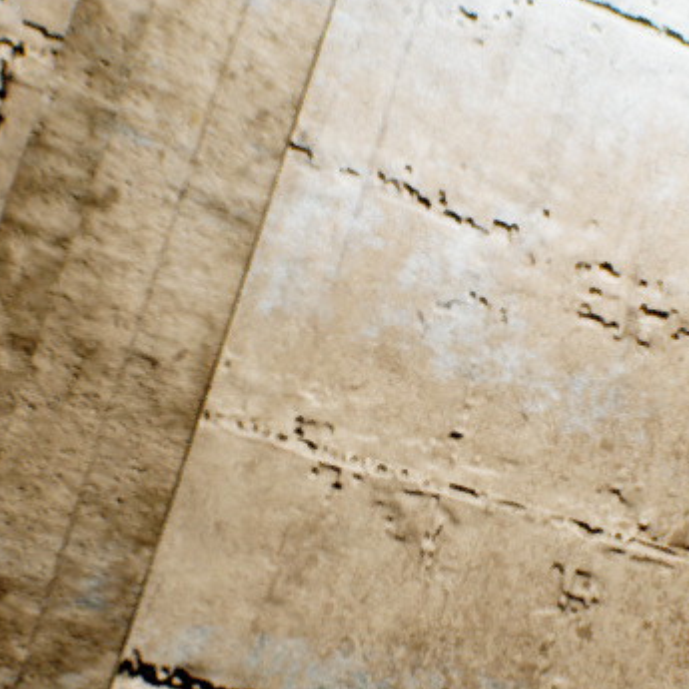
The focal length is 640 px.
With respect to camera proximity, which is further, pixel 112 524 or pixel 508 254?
pixel 508 254

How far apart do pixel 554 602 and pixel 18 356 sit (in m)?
0.70

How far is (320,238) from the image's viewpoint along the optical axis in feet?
2.68

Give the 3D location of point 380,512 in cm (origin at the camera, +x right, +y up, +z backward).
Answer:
(5, -21, -78)

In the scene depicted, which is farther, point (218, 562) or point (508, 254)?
point (508, 254)

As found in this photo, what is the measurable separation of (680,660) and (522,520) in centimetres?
30

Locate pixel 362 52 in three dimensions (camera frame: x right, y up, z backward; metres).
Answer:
(0.03, 0.36, -0.85)

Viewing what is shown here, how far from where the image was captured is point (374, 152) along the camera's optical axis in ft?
2.73

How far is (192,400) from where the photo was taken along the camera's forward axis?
75 cm

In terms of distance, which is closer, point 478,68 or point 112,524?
point 112,524

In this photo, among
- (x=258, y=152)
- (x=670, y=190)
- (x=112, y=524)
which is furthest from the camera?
(x=670, y=190)

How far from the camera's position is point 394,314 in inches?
32.0

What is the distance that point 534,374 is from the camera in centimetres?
81

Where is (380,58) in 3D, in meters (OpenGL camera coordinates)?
(0.05, 0.36, -0.85)

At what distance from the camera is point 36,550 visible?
0.70 meters

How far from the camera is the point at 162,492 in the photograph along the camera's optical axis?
0.74m

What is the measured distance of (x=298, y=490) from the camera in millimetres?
781

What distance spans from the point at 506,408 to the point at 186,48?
22.0 inches

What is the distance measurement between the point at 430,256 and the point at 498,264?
3.5 inches

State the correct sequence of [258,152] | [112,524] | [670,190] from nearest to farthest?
[112,524]
[258,152]
[670,190]

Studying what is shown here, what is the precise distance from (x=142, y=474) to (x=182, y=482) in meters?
0.05

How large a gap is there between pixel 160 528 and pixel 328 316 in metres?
0.32

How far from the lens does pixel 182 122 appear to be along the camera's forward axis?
2.49 ft
